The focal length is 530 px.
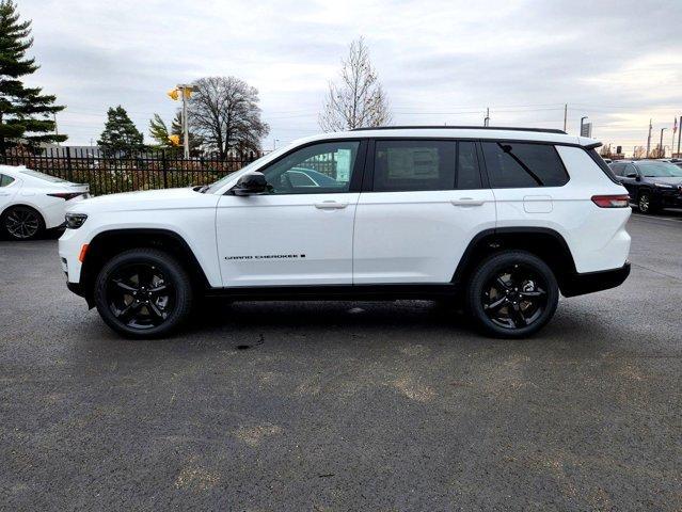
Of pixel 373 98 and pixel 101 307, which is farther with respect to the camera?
pixel 373 98

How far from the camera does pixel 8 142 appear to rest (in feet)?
140

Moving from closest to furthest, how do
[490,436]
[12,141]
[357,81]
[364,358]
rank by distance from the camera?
[490,436], [364,358], [357,81], [12,141]

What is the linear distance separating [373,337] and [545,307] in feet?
5.12

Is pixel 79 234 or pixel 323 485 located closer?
pixel 323 485

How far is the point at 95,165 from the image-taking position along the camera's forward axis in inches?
685

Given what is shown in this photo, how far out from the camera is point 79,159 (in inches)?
650

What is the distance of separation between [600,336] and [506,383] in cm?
160

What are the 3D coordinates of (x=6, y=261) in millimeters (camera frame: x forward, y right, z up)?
(8508, -5348, -94)

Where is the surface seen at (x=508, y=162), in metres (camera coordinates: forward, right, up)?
(4.73, 1.49, 0.83)

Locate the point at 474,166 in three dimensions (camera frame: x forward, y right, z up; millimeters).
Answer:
(4699, 1180, 788)

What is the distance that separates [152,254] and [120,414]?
5.48 feet

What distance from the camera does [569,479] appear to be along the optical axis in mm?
2643

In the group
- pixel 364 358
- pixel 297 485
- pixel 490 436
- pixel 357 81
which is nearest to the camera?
pixel 297 485

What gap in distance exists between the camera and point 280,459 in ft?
9.27

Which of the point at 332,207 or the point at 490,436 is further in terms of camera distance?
the point at 332,207

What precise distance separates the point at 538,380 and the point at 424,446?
134cm

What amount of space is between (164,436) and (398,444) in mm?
1335

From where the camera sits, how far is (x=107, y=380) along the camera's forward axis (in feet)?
12.6

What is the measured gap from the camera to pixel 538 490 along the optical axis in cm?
256

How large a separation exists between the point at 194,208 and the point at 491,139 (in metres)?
2.69

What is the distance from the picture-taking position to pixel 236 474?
2686 mm

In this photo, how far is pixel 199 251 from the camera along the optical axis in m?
4.57
